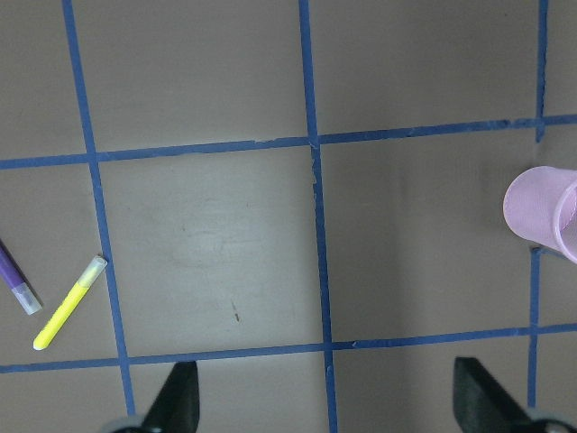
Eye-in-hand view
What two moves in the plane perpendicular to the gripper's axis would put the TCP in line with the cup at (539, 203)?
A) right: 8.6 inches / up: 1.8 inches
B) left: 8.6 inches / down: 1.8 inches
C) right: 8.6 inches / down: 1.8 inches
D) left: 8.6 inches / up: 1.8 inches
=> A
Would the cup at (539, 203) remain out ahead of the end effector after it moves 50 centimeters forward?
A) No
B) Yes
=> A
